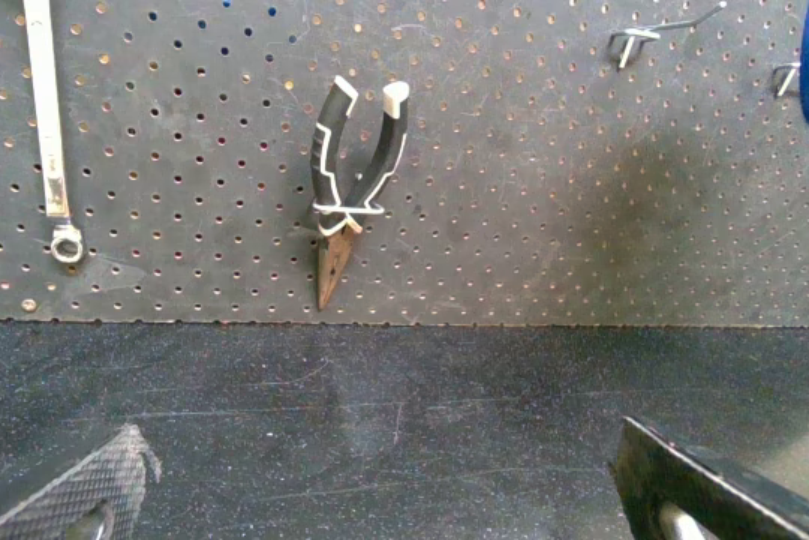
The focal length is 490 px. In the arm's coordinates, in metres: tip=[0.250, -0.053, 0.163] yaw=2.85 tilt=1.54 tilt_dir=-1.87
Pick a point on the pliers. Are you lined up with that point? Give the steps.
Pliers: pixel (345, 212)
Where the gripper would land if lowered vertically: below the image
Error right in the image ~ -0.020 m
Error up in the image ~ 0.217 m
Image right, in the arm's axes = (cos(yaw), sin(yaw)) = (cos(2.85), sin(2.85)) = (-0.958, 0.287)
Image up, in the arm's axes = (-sin(yaw), cos(yaw)) = (-0.287, -0.958)
Move = error right * image right + error up * image up = -0.020 * (-0.958, 0.287) + 0.217 * (-0.287, -0.958) = (-0.043, -0.214) m
New position = tip + move = (0.250, -0.053) + (-0.043, -0.214) = (0.207, -0.267) m
Length of the move = sqrt((-0.043)**2 + (-0.214)**2) = 0.218 m
Lined up (within 0.02 m)? 0.218 >= 0.02, so no
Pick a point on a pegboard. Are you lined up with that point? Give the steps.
Pegboard: pixel (608, 197)
Where the gripper would land if lowered vertically: below the image
Error right in the image ~ 0.181 m
Error up in the image ~ 0.314 m
Image right, in the arm's axes = (cos(yaw), sin(yaw)) = (cos(2.85), sin(2.85)) = (-0.958, 0.287)
Image up, in the arm's axes = (-sin(yaw), cos(yaw)) = (-0.287, -0.958)
Move = error right * image right + error up * image up = 0.181 * (-0.958, 0.287) + 0.314 * (-0.287, -0.958) = (-0.264, -0.249) m
New position = tip + move = (0.250, -0.053) + (-0.264, -0.249) = (-0.014, -0.302) m
Length of the move = sqrt((-0.264)**2 + (-0.249)**2) = 0.363 m
Lined up (within 0.02 m)? 0.363 >= 0.02, so no
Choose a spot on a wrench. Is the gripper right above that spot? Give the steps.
Wrench: pixel (66, 237)
Where the gripper would land if lowered vertically: below the image
Error right in the image ~ -0.186 m
Error up in the image ~ 0.193 m
Image right, in the arm's axes = (cos(yaw), sin(yaw)) = (cos(2.85), sin(2.85)) = (-0.958, 0.287)
Image up, in the arm's axes = (-sin(yaw), cos(yaw)) = (-0.287, -0.958)
Move = error right * image right + error up * image up = -0.186 * (-0.958, 0.287) + 0.193 * (-0.287, -0.958) = (0.123, -0.238) m
New position = tip + move = (0.250, -0.053) + (0.123, -0.238) = (0.373, -0.291) m
Length of the move = sqrt(0.123**2 + (-0.238)**2) = 0.268 m
Lined up (within 0.02 m)? 0.268 >= 0.02, so no
